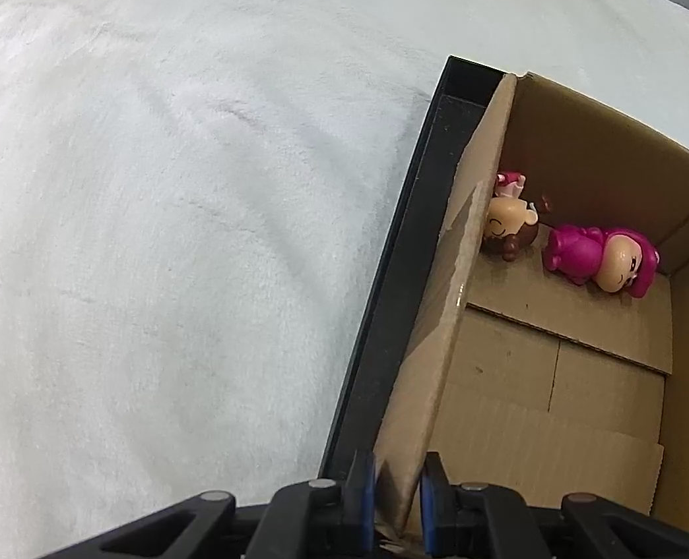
(1) Compute the depth of the surface at x=115, y=514 in camera coordinates. [centimetres] Answer in a sentence.
Solution: The range from the camera to the surface at x=115, y=514 is 18.6 cm.
(2) Which is closer to the camera if you compare the surface at x=364, y=544 and the surface at x=10, y=351? Answer in a sentence.
Solution: Of the surface at x=364, y=544 and the surface at x=10, y=351, the camera is closer to the surface at x=364, y=544.
(3) how far away is the surface at x=51, y=320 from the surface at x=115, y=514
[centimetres] Answer in a sentence.
Solution: The vector from the surface at x=115, y=514 to the surface at x=51, y=320 has a length of 10.6 cm.
(4) Which of the surface at x=154, y=182 and the surface at x=51, y=320 is at the front, depth-wise? Answer in a sentence.
Solution: Between the surface at x=154, y=182 and the surface at x=51, y=320, the one that comes first in depth is the surface at x=51, y=320.
(5) Tell me how far into the scene the surface at x=22, y=148 sits, measured from the camera. [centimetres] Answer in a sentence.
Solution: The surface at x=22, y=148 sits 28.3 cm from the camera.
(6) camera to the surface at x=488, y=286 distance pls
[centimetres] Answer in a sentence.
Solution: The camera's distance to the surface at x=488, y=286 comes out to 23.6 cm.
(7) Distance between the surface at x=10, y=351 and the surface at x=154, y=182 please
[centimetres] Answer in a sentence.
Solution: The surface at x=10, y=351 and the surface at x=154, y=182 are 12.4 cm apart.
(8) I need the actual distance from the surface at x=22, y=148 to the surface at x=488, y=286, not the on-screen one. [centimetres] Answer in a sentence.
Solution: The segment joining the surface at x=22, y=148 and the surface at x=488, y=286 has a length of 31.9 cm.
